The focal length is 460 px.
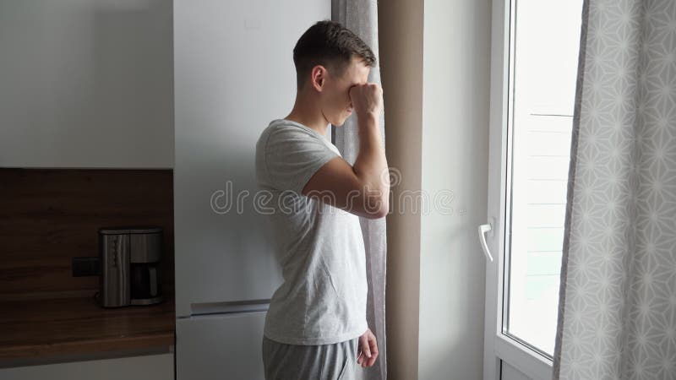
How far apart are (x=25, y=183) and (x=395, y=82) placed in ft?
4.75

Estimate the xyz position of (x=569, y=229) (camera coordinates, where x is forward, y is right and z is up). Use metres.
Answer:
(0.81, 0.41, -0.07)

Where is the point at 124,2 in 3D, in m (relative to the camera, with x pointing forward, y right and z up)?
(1.49, -0.69, 0.61)

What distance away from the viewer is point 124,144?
1.50 m

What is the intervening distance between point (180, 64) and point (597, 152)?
109 centimetres

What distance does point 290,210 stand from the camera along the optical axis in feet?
3.58

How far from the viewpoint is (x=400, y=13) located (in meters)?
1.60

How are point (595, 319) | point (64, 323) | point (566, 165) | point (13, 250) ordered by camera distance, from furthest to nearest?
point (13, 250) > point (64, 323) > point (566, 165) > point (595, 319)

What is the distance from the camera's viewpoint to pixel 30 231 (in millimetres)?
1757

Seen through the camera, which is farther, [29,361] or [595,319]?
[29,361]

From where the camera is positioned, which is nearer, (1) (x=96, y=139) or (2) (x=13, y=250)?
(1) (x=96, y=139)

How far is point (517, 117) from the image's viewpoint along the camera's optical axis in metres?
1.42

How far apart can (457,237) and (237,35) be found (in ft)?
3.05

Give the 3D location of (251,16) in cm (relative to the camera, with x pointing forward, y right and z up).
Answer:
(137, -26, 52)

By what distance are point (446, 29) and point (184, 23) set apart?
80 cm

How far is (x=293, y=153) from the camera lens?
3.38 ft

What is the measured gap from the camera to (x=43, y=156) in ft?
4.72

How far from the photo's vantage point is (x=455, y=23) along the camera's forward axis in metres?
1.47

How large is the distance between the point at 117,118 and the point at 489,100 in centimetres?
121

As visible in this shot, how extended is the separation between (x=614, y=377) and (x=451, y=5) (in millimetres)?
1152

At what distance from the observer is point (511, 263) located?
1.42m

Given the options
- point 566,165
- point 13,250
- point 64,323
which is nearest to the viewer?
point 566,165

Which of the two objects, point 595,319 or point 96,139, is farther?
point 96,139
